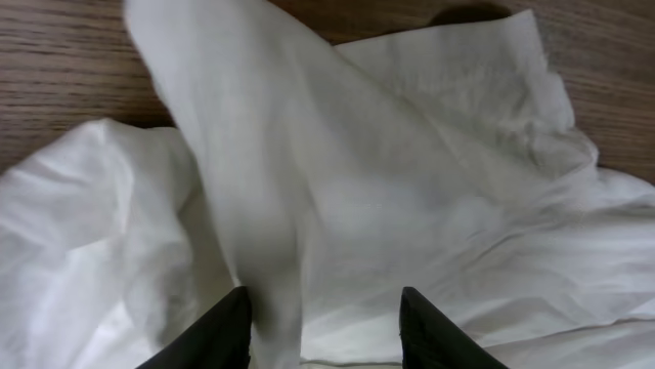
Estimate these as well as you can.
What is the vertical displacement of the white cloth located at (394, 155) from the gripper axis in the tool frame in mm? A rough figure will do.
Answer: Approximately 26 millimeters up.
How far does the white cloth located at (394, 155) lie from the point of view of this shot in mm? A rough figure will do.
Answer: 128 millimeters or so.
Does the white cloth located at (394, 155) lie on the left-hand or right-hand side of the gripper?
Answer: Right, judging by the image.
